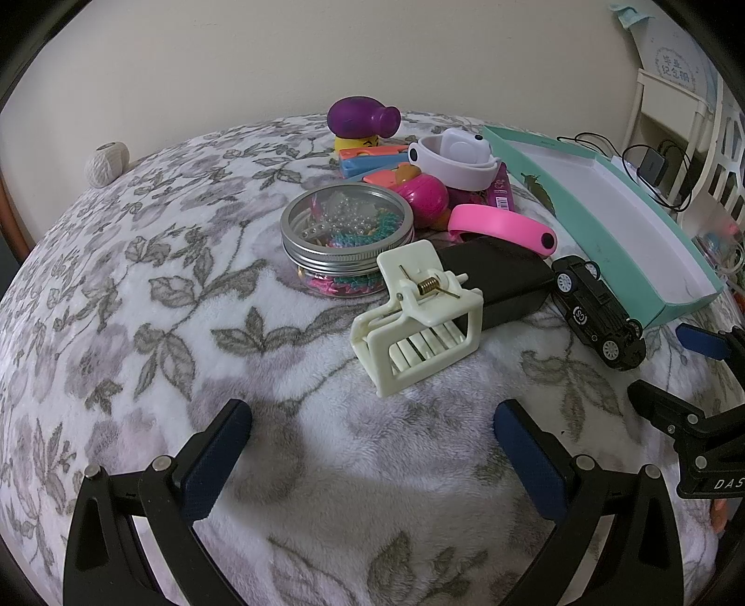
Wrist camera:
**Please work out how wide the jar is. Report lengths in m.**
About 0.062 meters

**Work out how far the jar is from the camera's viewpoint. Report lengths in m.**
About 0.141 meters

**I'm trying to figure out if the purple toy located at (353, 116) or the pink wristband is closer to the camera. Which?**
The pink wristband

